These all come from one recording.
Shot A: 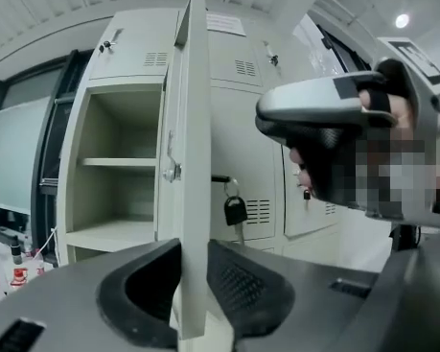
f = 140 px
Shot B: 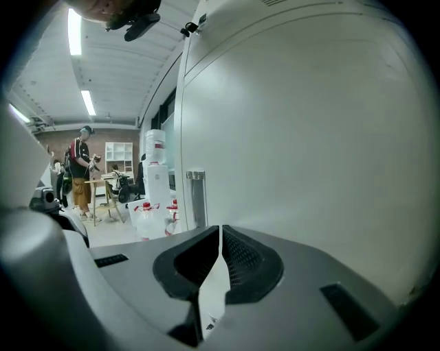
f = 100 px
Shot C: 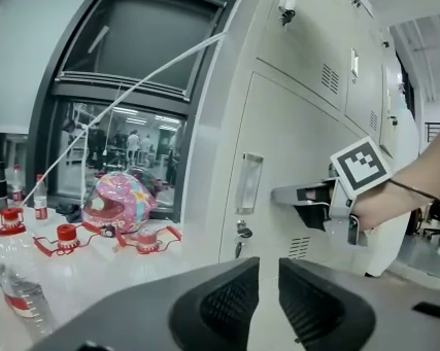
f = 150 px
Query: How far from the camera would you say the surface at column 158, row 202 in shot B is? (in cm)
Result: 120.6
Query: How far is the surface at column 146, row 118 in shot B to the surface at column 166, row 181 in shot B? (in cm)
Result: 296.0
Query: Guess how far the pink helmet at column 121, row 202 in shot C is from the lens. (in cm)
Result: 64.9
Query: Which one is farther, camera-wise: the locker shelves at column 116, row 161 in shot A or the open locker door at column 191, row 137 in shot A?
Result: locker shelves
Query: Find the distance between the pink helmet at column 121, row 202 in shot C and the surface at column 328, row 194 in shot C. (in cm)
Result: 74.3
